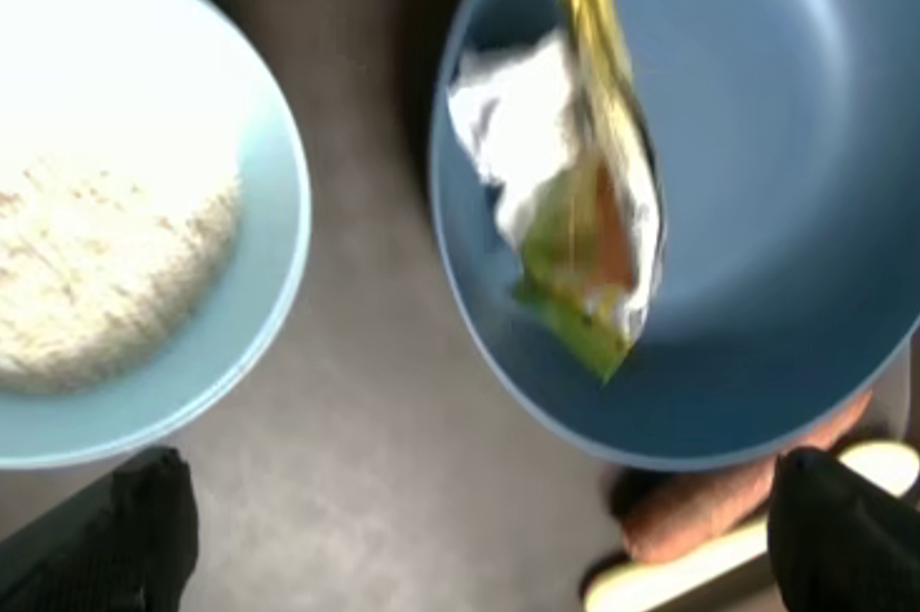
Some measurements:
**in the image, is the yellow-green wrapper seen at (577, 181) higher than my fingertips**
yes

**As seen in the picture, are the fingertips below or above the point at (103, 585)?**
above

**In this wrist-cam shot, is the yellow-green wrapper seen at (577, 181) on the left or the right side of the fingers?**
right

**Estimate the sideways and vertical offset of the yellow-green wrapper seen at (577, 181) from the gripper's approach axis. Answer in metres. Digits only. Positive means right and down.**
(0.030, 0.028)

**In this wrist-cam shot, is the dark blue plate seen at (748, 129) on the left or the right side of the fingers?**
right

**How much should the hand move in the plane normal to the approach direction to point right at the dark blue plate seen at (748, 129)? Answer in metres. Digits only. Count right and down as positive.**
(0.100, 0.034)

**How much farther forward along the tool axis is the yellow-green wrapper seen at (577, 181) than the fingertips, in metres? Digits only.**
0.150

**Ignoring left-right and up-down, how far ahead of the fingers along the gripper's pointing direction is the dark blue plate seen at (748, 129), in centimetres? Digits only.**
21.0

